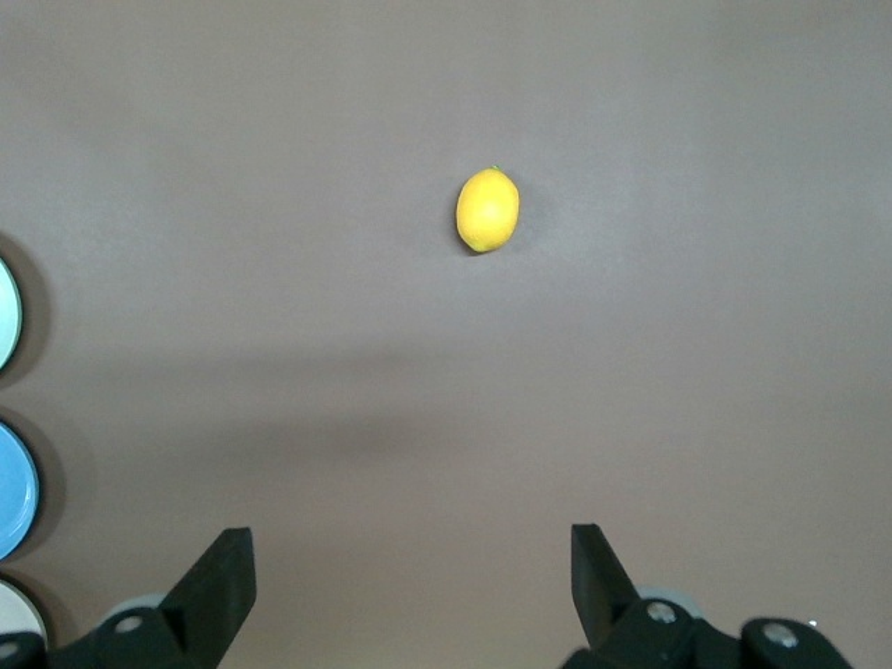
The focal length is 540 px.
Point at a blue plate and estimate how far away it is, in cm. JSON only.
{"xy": [22, 481], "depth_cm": 60.6}
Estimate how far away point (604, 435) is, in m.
0.62
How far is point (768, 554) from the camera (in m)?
0.64
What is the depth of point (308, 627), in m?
0.64
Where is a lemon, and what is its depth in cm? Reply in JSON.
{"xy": [488, 209], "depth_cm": 53.5}
